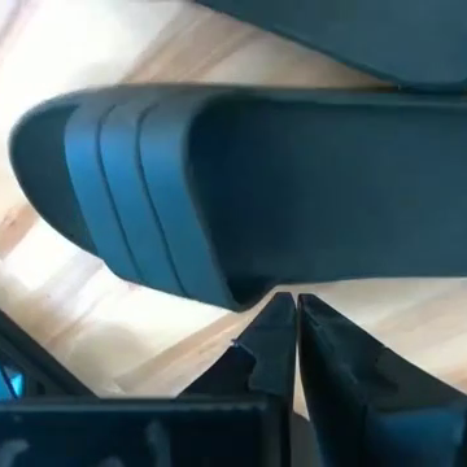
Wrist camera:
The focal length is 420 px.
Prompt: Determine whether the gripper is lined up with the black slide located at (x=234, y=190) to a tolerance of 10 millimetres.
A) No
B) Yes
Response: A) No

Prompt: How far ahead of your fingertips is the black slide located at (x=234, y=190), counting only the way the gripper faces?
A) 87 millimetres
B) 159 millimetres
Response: A) 87 millimetres

